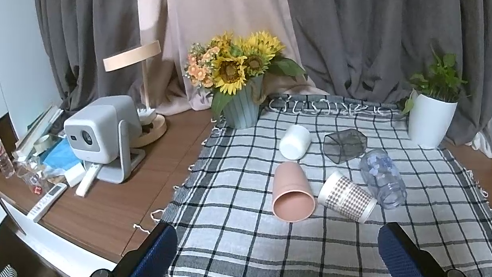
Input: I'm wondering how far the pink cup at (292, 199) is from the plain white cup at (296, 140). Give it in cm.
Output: 16.4
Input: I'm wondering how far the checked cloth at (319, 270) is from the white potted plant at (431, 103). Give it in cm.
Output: 49.3
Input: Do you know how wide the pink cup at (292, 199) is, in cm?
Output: 6.5
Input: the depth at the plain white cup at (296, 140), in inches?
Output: 22.0
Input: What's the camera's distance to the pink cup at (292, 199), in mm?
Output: 441
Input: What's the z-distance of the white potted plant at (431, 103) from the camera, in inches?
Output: 21.0
